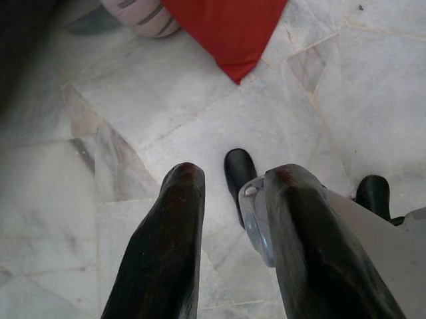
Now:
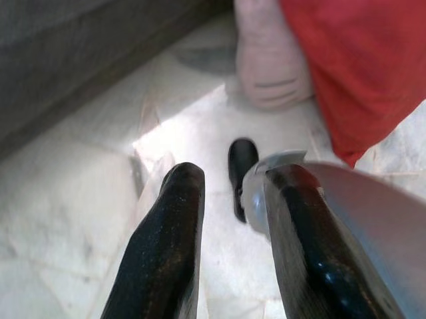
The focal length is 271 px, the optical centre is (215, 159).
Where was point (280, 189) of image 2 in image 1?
on the gripper
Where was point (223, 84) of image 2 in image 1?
[121, 36]
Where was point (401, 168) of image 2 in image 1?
[319, 35]
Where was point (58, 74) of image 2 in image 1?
out of view
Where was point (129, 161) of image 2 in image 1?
[71, 144]
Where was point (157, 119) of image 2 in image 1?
[78, 94]
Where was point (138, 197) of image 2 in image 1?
[93, 172]
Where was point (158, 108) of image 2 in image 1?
[74, 84]
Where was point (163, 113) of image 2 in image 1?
[81, 86]
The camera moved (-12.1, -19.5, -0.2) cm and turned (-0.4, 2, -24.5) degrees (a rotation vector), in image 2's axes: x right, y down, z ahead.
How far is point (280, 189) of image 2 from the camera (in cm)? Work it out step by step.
In image 1: it moves with the camera, so can't triangulate
Estimated depth ~ 8.1 cm
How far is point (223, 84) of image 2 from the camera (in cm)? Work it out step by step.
In image 1: (121, 36)
Lens distortion: small
With the camera's turn undone = (121, 36) rotated by (0.4, -2, 24.5) degrees = (171, 2)
Disparity in y = 2 - 84 = -82 px
Pixels from centre = 2 - 159 = -157 px
Depth = (focal length * move down - pixels from centre * move ahead) / disparity = (271 * (-19.5) - (-157) * (-0.2)) / (-82) = (-5284.5 - 31.4) / (-82) = -5315.9 / (-82) = 64.8 cm
